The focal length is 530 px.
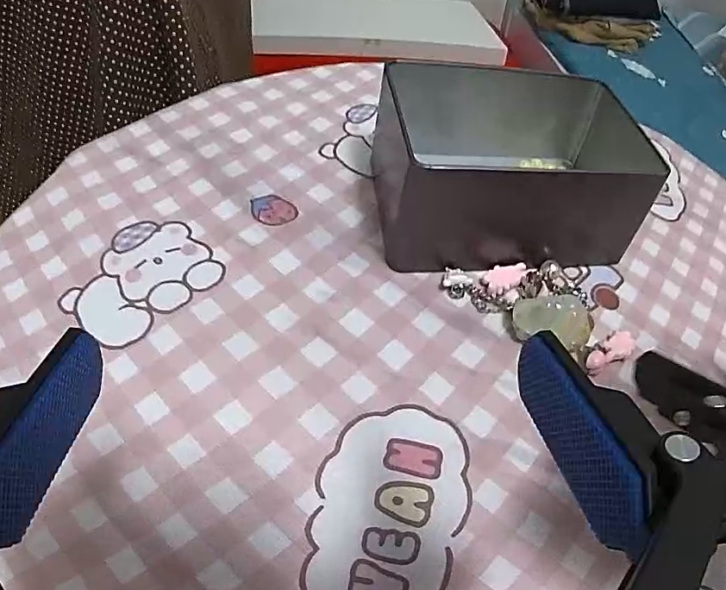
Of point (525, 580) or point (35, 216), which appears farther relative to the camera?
point (35, 216)

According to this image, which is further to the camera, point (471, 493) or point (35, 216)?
point (35, 216)

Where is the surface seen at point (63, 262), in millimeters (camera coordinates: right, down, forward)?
(-152, -11, 240)

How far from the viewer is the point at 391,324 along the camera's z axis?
0.808 ft

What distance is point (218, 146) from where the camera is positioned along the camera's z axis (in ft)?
1.015

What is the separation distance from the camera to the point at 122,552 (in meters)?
0.166

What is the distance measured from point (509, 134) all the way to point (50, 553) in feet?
1.077

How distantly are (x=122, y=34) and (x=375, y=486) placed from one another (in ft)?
1.931

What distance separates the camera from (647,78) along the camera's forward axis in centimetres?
104.3

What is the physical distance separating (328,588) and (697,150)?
1059mm

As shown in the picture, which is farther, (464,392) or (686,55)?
(686,55)

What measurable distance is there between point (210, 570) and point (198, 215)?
7.16 inches

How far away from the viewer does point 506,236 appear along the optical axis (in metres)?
0.254

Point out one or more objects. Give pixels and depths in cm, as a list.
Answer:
- checked table (172, 321): 23.1 cm

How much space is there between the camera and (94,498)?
0.176m

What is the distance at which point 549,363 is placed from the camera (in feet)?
0.350

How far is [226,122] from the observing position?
325 mm

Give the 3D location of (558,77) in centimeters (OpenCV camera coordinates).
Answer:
(12.0, -12.4, 28.3)
